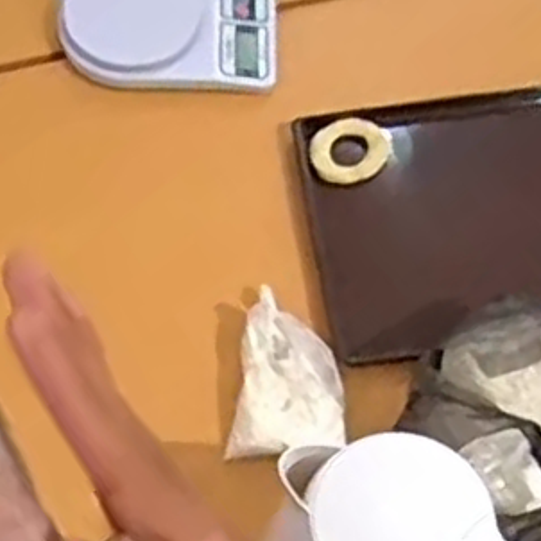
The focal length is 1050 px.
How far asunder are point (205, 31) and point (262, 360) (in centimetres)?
33.2

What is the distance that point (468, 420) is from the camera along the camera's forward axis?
752 millimetres

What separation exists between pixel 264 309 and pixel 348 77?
39.6 cm

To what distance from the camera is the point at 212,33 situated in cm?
99.3

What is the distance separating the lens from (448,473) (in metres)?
0.62

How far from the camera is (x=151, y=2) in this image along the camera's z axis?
993 mm

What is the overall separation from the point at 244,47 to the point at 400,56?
0.715ft

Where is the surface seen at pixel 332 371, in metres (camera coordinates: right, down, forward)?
(0.048, 0.080, 0.840)

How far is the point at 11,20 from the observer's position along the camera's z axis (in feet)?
3.32

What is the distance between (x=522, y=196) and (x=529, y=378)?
0.29 m

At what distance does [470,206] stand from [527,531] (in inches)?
17.61

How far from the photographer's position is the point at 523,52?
110.2 centimetres

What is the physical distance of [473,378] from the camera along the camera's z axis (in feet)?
2.63

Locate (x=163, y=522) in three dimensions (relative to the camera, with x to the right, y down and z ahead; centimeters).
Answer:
(-2.8, 6.6, 27.1)

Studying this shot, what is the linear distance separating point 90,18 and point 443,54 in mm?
372

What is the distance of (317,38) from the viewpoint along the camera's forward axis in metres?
1.15

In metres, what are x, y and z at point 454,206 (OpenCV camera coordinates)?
(0.186, -0.063, 1.121)

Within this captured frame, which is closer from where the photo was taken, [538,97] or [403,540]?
[403,540]

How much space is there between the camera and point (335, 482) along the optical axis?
0.61 metres
